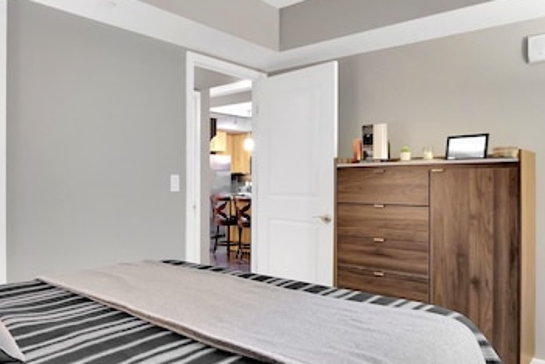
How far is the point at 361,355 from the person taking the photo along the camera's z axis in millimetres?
1043

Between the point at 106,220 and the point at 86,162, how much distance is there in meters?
0.41

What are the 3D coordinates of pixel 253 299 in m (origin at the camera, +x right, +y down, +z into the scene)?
(-0.07, 0.40, 1.48)

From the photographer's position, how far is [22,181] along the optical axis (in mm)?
2429

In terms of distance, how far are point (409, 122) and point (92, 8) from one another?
2357mm

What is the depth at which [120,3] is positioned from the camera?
2.55m

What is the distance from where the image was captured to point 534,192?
2901 mm

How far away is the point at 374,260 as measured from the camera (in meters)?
3.13

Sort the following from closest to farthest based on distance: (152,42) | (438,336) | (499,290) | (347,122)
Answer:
(438,336), (499,290), (152,42), (347,122)

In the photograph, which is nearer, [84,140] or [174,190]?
[84,140]

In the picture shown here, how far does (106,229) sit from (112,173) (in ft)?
1.25

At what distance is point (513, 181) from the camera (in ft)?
8.61

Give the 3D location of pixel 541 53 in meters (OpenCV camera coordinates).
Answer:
(1.66, -0.80, 2.87)

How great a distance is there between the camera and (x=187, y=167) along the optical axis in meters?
3.40

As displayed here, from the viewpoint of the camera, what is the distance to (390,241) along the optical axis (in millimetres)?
3057

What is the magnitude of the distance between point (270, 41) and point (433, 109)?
4.40 feet

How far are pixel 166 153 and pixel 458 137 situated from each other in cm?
206

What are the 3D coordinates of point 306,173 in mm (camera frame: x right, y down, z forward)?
(268, -68, 3609)

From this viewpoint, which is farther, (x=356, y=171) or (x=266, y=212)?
(x=266, y=212)

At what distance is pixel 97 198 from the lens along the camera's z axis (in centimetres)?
280

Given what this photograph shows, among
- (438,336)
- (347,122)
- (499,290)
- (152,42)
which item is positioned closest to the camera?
(438,336)

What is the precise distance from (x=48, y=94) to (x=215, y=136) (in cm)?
630

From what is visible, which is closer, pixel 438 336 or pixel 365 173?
pixel 438 336
